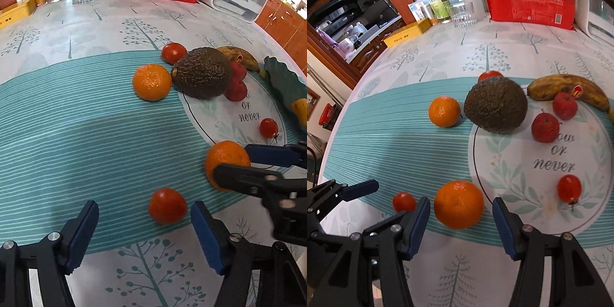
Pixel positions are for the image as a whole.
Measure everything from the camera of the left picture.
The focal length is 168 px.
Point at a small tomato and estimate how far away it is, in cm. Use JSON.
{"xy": [167, 205], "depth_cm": 11.9}
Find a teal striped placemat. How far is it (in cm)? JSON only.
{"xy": [34, 145], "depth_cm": 14.1}
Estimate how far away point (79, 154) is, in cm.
14.5
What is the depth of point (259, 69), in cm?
23.1
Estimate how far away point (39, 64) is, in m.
0.18
